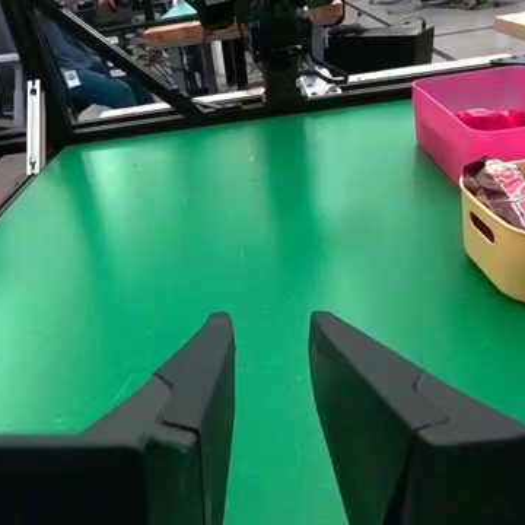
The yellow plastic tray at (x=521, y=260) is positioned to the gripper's right.
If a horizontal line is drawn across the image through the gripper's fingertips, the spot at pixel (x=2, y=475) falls below it.
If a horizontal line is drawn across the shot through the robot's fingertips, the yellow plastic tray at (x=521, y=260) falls above it.
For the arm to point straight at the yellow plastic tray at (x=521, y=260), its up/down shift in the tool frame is 43 mm down.
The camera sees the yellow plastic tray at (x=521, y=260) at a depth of 285 mm.
